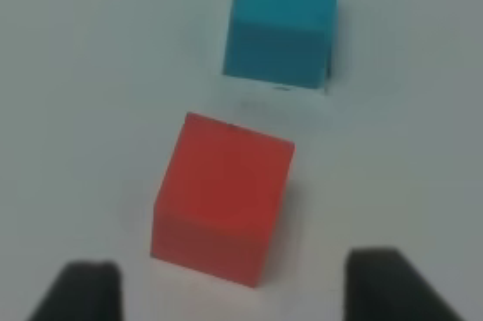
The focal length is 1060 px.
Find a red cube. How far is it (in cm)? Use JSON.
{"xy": [222, 199], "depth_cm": 36.3}
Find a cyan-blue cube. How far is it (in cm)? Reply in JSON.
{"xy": [281, 14], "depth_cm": 41.0}
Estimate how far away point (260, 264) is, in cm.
36.8
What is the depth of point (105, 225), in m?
0.392
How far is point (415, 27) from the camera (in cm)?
46.4
